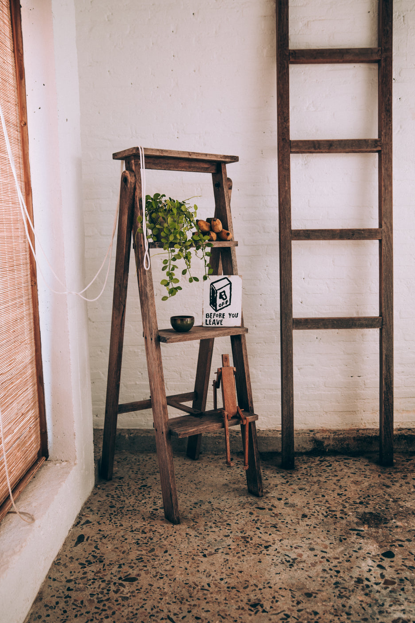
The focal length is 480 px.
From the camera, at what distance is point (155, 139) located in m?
2.62

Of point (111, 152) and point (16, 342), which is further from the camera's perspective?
point (111, 152)

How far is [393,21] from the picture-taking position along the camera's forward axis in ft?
8.37

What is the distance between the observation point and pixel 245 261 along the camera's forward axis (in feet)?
8.88

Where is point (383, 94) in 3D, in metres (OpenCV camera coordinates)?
(0.92, -1.13, 2.49)

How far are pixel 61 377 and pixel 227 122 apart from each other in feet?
5.29

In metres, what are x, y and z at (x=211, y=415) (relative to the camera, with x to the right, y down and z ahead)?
(0.02, 0.49, 2.24)

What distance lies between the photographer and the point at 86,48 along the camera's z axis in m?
2.56

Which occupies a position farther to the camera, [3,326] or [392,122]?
[392,122]

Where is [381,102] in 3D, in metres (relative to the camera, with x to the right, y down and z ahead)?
(0.91, -1.09, 2.49)

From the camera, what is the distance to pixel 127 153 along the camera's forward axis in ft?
6.64

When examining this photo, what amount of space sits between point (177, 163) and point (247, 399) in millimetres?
1123

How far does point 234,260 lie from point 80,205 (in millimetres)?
782

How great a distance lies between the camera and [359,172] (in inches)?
105

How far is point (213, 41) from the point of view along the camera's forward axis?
8.39 ft

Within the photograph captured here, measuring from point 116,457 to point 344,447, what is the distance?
4.32 feet

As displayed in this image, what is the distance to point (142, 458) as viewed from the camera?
271 centimetres

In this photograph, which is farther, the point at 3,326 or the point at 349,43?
the point at 349,43

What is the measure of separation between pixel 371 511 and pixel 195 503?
793mm

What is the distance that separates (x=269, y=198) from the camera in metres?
2.67

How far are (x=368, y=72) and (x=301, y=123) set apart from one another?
1.46 feet
